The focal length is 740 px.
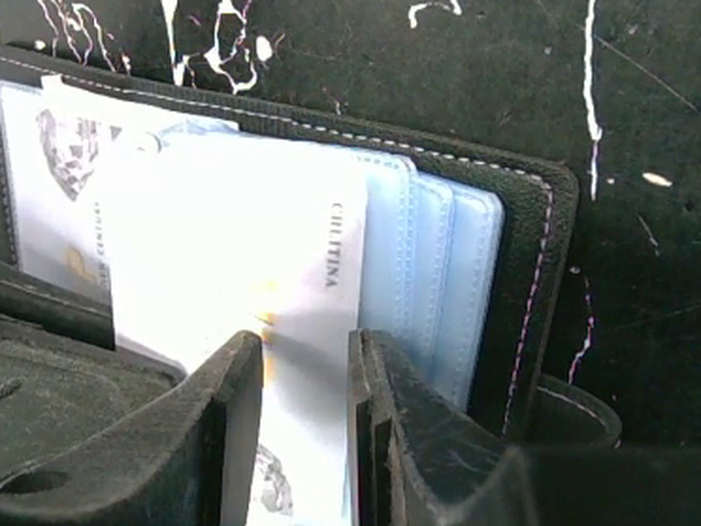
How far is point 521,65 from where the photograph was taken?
123 mm

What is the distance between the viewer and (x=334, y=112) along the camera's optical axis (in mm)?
146

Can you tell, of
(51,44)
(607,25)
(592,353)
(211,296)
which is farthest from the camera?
(51,44)

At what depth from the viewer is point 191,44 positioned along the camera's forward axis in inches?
6.29

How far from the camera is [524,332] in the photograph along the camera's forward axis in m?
0.137

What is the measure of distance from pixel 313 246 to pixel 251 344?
2.3 cm

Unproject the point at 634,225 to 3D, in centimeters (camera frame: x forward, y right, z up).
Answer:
(12.2, 4.7, 0.6)

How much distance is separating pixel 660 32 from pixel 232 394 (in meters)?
0.083

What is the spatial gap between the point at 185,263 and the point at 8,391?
44 mm

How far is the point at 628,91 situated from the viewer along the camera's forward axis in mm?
116

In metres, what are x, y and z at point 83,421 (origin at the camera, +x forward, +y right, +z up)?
(0.156, -0.056, -0.033)

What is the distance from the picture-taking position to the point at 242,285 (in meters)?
0.154

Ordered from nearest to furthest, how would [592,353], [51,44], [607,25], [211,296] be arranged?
[607,25] < [592,353] < [211,296] < [51,44]

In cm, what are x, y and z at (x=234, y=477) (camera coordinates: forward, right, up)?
(10.8, -1.7, -3.1)

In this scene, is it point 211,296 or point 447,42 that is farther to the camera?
point 211,296

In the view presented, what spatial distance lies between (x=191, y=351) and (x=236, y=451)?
0.191 ft

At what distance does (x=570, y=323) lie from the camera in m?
0.135

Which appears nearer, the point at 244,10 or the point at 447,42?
the point at 447,42

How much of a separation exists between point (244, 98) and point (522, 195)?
6.2 cm

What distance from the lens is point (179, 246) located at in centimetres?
15.6

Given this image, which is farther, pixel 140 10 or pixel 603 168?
pixel 140 10

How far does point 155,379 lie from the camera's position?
158 mm

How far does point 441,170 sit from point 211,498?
0.238 ft
